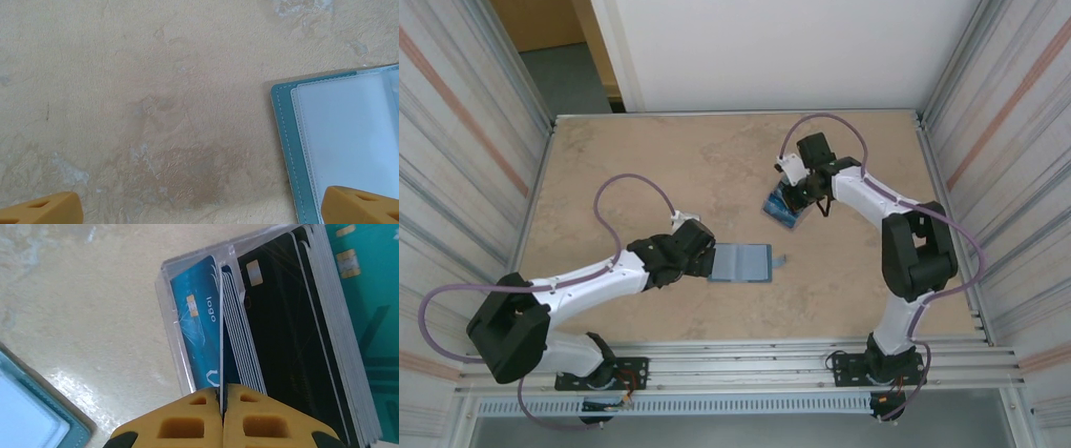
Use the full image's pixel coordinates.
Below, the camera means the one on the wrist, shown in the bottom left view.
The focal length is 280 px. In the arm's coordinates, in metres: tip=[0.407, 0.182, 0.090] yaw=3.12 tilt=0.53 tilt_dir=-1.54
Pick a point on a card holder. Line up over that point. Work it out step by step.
Card holder: pixel (28, 427)
Spot straight below the gripper: (229, 363)
Error right in the picture ≈ -0.125 m
Error up in the picture ≈ -0.042 m
Picture right, in the arm's axes = (cos(yaw), sin(yaw)) = (cos(3.12), sin(3.12)) = (-1.000, 0.022)
Picture up, in the arm's axes = (-sin(yaw), cos(yaw)) = (-0.022, -1.000)
Move = error right × picture right + error up × picture up = -0.125 × (-1.000, 0.022) + (-0.042) × (-0.022, -1.000) = (0.126, 0.039) m
New position = tip + move = (0.407, 0.182) + (0.126, 0.039) = (0.533, 0.221) m
Distance to move = √(0.126² + 0.039²) = 0.132 m
Lined up already (within 0.02 m)? 0.132 ≥ 0.02, so no
